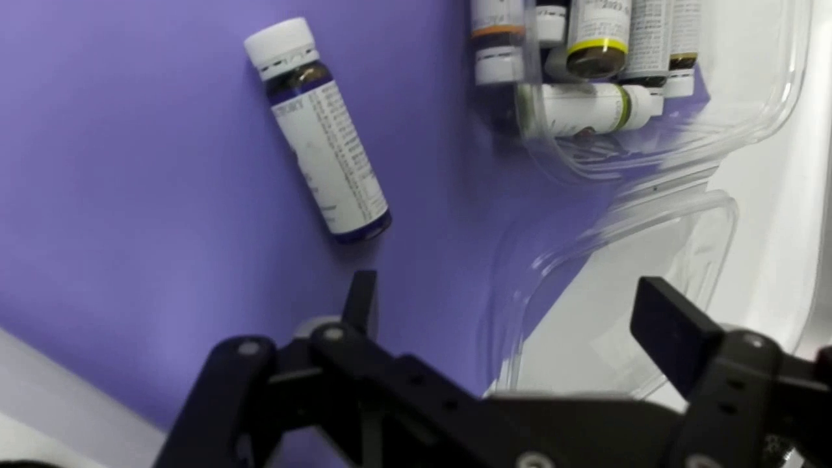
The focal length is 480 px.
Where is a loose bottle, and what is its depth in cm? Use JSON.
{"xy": [332, 158], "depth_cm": 16.4}
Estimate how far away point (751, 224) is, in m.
0.361
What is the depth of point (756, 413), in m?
0.085
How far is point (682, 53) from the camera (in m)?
0.247
